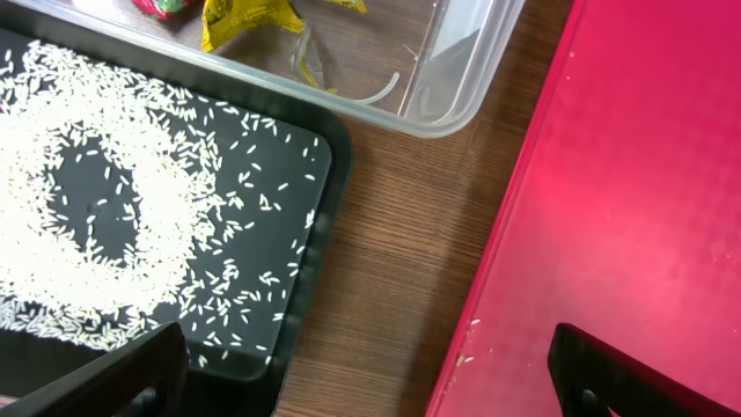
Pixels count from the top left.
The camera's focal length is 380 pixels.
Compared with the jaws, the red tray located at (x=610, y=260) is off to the right.
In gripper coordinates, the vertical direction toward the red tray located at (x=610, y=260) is down.
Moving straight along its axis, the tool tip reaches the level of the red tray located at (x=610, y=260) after 15.0 cm.
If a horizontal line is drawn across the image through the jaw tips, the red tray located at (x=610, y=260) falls above it.
